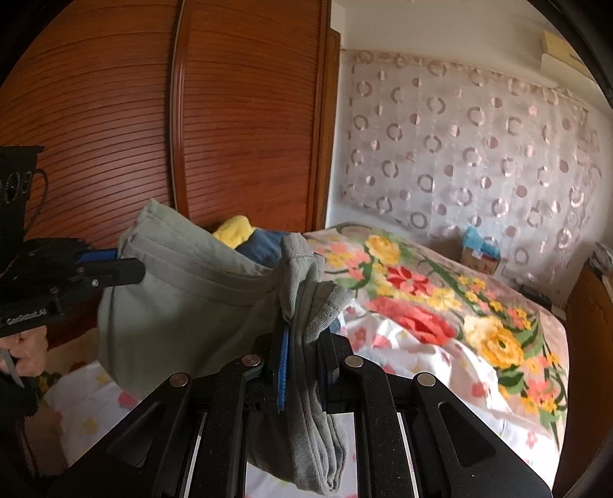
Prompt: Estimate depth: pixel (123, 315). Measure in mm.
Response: 138

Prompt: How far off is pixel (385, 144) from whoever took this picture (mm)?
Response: 1699

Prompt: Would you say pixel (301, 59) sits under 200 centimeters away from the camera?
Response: Yep.

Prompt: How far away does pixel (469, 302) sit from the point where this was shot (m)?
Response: 0.812

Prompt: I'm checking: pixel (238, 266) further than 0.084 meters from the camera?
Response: Yep.

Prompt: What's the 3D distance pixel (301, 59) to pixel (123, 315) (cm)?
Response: 112.6

